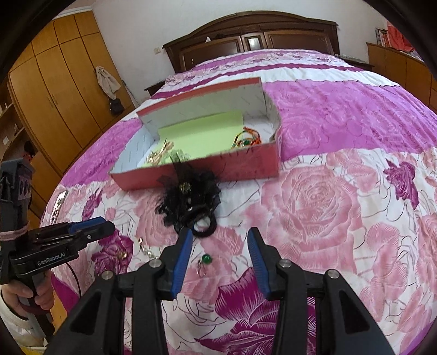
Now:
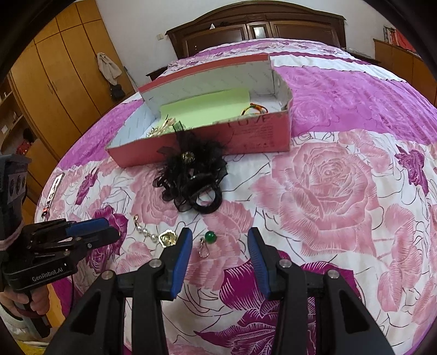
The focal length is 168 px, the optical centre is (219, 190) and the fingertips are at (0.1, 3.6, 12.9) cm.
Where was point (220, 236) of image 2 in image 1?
[215, 258]
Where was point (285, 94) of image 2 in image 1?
[275, 118]
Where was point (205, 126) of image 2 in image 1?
[200, 159]
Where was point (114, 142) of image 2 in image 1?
[116, 167]
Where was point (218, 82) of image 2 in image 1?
[213, 106]
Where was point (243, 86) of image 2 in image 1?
[237, 109]
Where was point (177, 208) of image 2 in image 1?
[177, 233]
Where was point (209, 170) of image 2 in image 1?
[204, 201]
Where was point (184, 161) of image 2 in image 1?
[182, 192]
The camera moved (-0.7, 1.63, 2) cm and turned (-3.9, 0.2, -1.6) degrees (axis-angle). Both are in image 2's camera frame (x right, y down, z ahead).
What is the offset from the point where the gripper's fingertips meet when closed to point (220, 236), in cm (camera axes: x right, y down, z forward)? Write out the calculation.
Match in image 1: (215, 258)
Lens distortion: small
With the camera's turn undone = (215, 258) rotated by (3.9, -0.2, 1.6) degrees = (213, 245)
Parallax in y = 245 - 236 = 9 px, too small to triangulate
Depth ≈ 13.6 cm
Right of the camera ≈ 0.2 cm
Down from the camera ≈ 3.9 cm
Offset = (right, down, depth) - fingertips = (0.2, 3.9, 13.6) - (0.1, 3.6, 12.9) = (0.1, 0.3, 0.7) cm
Between the fingers? maybe
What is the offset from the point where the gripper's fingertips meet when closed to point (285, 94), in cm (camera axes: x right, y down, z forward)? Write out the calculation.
Match in image 1: (275, 118)
Lens distortion: too large to triangulate
Depth ≈ 19.6 cm
Right of the camera ≈ 9.3 cm
Down from the camera ≈ -13.5 cm
Offset = (right, down, depth) - fingertips = (9.3, -13.5, 19.6) - (0.1, 3.6, 12.9) = (9.2, -17.1, 6.7) cm
Between the fingers? no
